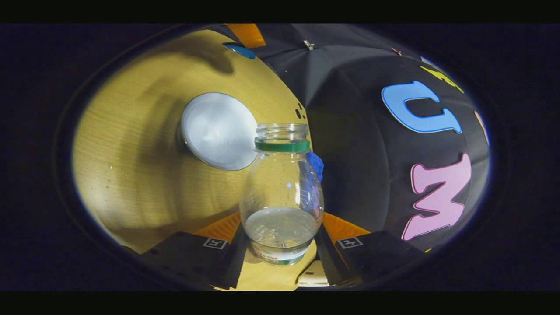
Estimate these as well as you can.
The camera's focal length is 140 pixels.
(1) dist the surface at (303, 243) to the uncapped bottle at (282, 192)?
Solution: It comes to 2.0 in.
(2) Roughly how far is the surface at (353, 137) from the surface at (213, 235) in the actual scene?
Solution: Around 20.0 in.
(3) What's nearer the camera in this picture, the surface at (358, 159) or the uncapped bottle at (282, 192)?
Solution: The uncapped bottle at (282, 192), by the look of it.
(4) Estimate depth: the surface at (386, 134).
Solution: Roughly 13.5 in.
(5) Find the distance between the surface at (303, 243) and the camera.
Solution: 3.8 in.
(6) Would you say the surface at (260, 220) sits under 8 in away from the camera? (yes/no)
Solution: yes
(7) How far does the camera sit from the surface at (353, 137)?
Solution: Maybe 17.4 in.
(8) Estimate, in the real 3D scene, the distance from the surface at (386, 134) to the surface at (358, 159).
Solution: Just about 5.4 in.
